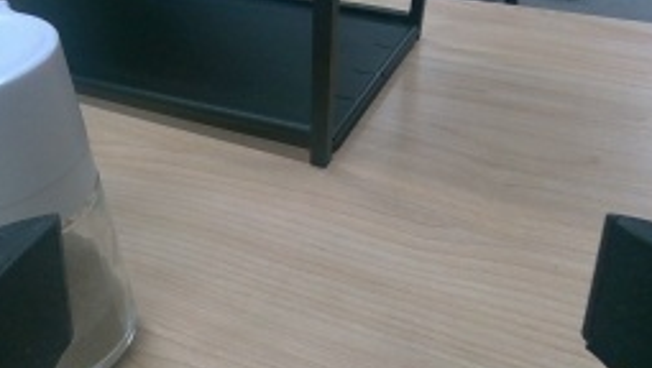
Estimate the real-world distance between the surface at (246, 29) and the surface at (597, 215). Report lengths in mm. around 301 mm
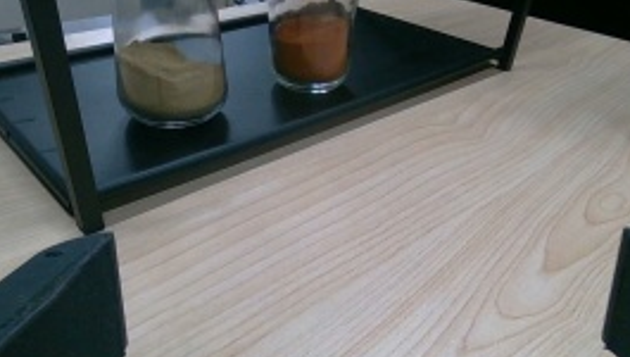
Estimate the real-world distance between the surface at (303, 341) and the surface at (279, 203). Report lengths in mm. around 97 mm
